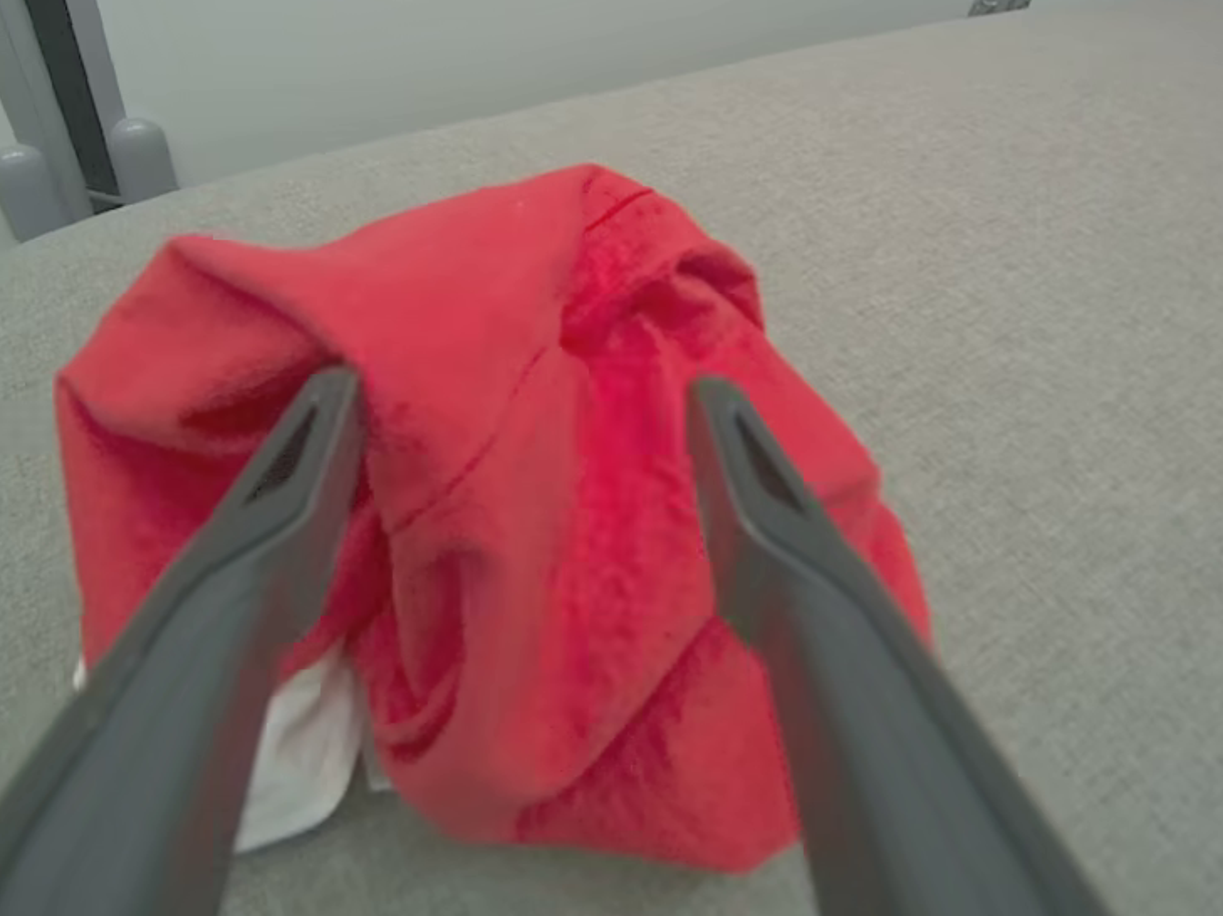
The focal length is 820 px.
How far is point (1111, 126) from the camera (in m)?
0.41
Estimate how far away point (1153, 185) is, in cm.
36.6
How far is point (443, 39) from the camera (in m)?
0.70
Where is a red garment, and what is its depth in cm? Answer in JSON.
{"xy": [524, 307], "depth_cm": 13.2}
